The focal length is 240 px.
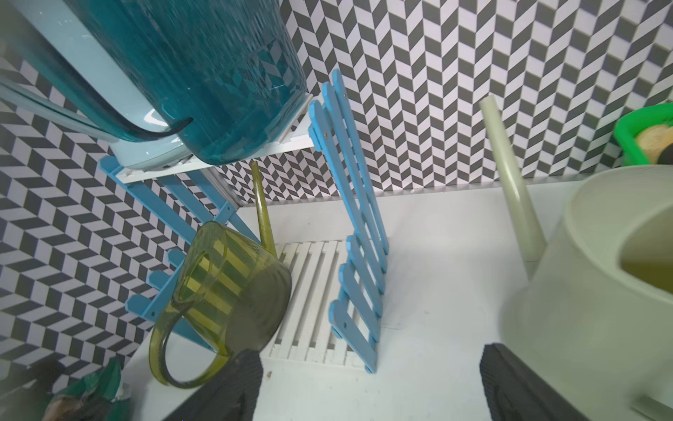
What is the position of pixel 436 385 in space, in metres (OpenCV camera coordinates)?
(0.110, 0.196, 0.296)

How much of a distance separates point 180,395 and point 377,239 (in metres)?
0.390

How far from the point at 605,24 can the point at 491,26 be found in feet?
0.445

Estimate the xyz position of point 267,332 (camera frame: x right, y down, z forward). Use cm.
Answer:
(-13.4, 17.7, 38.9)

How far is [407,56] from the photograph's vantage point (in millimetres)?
381

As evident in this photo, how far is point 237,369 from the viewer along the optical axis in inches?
2.95

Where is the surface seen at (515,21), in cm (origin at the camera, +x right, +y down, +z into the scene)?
(23.0, -25.3, 32.6)

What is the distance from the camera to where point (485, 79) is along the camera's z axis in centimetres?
38.1

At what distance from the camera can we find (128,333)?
508mm

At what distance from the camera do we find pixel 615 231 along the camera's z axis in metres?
0.151

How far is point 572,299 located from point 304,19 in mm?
468

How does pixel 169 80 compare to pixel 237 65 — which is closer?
pixel 169 80

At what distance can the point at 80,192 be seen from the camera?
454 mm

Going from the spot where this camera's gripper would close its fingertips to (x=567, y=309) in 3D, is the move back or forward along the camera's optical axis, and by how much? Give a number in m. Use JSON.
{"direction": "forward", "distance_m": 0.095}

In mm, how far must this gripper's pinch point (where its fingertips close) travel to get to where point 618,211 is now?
197

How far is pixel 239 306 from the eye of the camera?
35.7 cm

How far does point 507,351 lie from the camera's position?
0.270 feet

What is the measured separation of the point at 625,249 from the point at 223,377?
0.745ft

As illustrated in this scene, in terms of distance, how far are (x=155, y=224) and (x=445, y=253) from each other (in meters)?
0.664

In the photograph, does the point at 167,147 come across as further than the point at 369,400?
No

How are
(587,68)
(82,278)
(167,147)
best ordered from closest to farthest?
(167,147) < (587,68) < (82,278)

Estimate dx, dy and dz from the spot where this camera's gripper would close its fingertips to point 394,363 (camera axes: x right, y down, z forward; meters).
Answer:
(0.058, 0.136, 0.229)

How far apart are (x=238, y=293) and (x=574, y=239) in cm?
38.6

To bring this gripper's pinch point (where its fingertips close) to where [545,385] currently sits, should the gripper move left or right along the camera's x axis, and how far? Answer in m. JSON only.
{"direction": "right", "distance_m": 0.052}

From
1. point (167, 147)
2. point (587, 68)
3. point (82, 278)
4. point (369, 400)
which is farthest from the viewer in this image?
point (82, 278)

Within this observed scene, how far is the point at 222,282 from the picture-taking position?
335 millimetres
